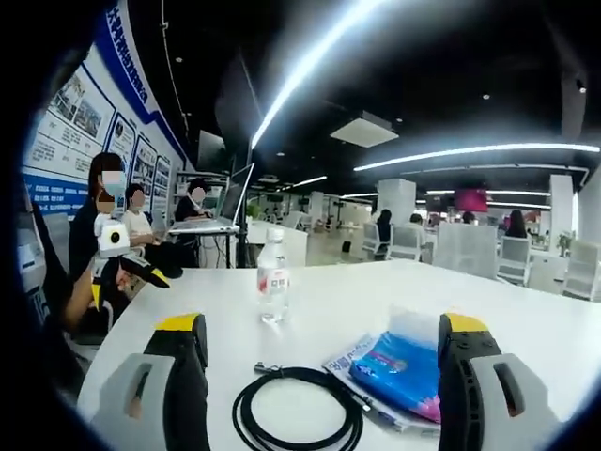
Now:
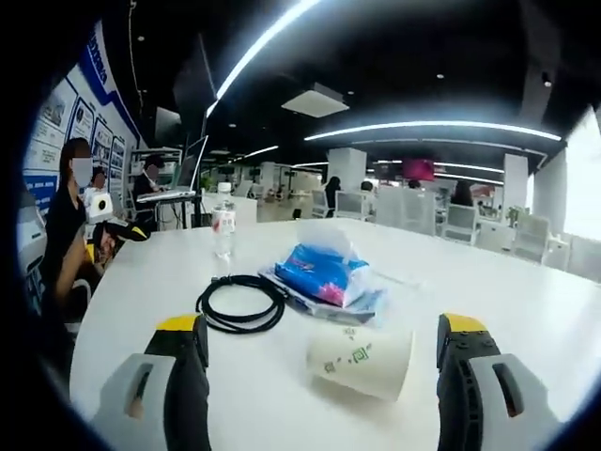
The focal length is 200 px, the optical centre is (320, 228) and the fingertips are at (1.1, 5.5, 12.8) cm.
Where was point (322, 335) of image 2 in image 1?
out of view
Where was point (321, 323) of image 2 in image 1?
[416, 446]
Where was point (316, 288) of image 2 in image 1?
[413, 403]
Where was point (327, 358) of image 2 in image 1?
out of view
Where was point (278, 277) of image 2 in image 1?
[355, 380]
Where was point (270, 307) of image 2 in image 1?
[342, 429]
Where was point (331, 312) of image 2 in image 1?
[428, 429]
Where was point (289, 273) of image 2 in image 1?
[373, 379]
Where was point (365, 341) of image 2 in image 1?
out of view
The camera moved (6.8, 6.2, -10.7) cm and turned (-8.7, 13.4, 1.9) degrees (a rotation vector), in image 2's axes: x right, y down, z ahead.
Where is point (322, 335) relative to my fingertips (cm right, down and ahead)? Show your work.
In image 1: out of view, so can't triangulate
Depth ≈ 14.8 cm
Right of the camera ≈ 0.1 cm
Down from the camera ≈ 8.9 cm
Offset = (right, down, depth) − fingertips = (0.1, 8.9, 14.8) − (1.1, 5.5, 12.8) = (-1.0, 3.4, 2.0) cm
If I closed now, would that point be between the fingertips? no
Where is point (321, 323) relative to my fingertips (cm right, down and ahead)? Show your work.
In image 1: (416, 446)
Lens distortion: too large to triangulate
Depth ≈ 25.1 cm
Right of the camera ≈ 0.1 cm
Down from the camera ≈ 13.0 cm
Offset = (right, down, depth) − fingertips = (0.1, 13.0, 25.1) − (1.1, 5.5, 12.8) = (-1.0, 7.5, 12.3) cm
If I closed now, would that point be between the fingertips? no
